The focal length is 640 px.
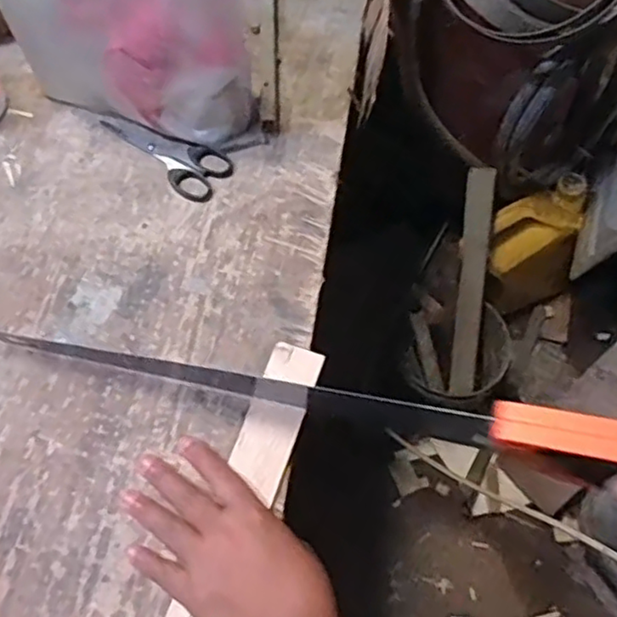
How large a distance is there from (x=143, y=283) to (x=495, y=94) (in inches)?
26.39

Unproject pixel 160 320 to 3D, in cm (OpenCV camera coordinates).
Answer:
(-12.7, 0.9, 54.0)

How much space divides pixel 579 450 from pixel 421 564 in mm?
848

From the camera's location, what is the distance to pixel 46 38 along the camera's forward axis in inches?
21.47

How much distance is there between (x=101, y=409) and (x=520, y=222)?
2.574 ft

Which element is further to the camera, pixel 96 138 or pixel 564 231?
pixel 564 231

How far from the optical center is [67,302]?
0.550m

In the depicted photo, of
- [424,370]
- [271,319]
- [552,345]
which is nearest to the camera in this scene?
[271,319]

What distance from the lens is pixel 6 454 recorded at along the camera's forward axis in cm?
49.8

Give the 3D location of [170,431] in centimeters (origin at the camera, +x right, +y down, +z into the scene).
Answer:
(-10.8, 9.3, 50.1)

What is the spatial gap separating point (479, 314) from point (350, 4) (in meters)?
0.580

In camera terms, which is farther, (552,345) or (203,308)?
(552,345)

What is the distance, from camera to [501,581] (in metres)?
1.117

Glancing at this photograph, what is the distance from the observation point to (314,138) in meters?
0.612

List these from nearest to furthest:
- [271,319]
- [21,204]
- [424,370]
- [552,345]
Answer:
[271,319]
[21,204]
[424,370]
[552,345]

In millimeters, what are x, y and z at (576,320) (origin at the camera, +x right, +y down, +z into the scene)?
(511, 18, 1265)

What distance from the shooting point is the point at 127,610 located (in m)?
0.451

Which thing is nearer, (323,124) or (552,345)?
(323,124)

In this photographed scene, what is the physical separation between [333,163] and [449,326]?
1.850 ft

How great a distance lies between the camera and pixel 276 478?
47.7cm

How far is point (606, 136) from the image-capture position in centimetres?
118.6

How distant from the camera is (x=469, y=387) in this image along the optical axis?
43.35 inches

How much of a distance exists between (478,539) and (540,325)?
1.327ft
